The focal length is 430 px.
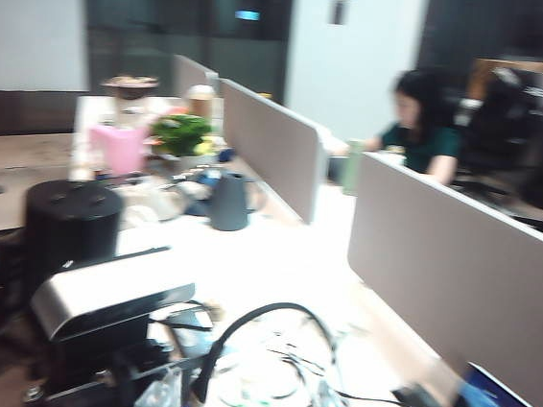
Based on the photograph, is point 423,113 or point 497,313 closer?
point 497,313

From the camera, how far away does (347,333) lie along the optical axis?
0.948m

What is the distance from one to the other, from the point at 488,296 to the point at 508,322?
5.2cm

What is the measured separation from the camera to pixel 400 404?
2.534 feet

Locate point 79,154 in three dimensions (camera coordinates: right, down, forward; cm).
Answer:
(-86.1, -22.1, 200.1)

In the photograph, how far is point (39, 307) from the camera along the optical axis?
196 mm

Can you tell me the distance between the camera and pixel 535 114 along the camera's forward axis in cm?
327.3

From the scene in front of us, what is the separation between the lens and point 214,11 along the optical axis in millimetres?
4455

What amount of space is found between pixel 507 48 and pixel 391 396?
4.723 meters

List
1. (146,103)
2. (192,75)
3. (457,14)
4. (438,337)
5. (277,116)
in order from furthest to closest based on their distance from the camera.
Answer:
1. (457,14)
2. (192,75)
3. (146,103)
4. (277,116)
5. (438,337)

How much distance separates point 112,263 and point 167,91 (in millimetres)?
4614

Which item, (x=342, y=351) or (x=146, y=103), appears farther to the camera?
(x=146, y=103)

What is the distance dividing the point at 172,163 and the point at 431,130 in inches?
44.12

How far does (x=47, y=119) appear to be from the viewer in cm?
421.2

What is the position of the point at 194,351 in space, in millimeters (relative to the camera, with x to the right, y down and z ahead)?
(-147, 284, 837)

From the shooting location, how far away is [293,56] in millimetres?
4176

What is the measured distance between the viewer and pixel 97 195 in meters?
0.294

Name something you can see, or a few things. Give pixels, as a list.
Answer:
- black cable (257,315)
